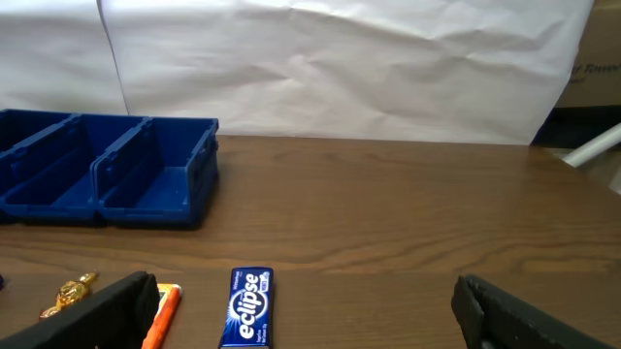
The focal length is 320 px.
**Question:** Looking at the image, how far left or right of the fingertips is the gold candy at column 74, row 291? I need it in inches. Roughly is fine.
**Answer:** left: 8 in

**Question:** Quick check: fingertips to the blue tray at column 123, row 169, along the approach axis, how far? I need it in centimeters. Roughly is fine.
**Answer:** about 26 cm

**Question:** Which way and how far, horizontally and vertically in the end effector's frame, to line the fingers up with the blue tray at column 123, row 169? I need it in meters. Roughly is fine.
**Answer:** left: 0.23 m, down: 0.10 m

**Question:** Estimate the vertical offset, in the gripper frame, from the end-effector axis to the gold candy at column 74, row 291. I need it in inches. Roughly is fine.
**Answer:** down: 6 in

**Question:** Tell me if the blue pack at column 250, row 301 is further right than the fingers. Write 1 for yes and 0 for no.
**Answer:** 0

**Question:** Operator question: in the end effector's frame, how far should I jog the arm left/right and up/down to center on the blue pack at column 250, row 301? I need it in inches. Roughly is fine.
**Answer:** left: 2 in, down: 6 in

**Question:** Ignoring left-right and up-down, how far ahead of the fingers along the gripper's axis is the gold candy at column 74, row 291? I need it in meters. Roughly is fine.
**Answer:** about 0.12 m

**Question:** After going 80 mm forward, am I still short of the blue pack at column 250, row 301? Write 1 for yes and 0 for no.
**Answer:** 1

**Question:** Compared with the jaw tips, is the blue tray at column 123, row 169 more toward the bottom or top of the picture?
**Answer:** top

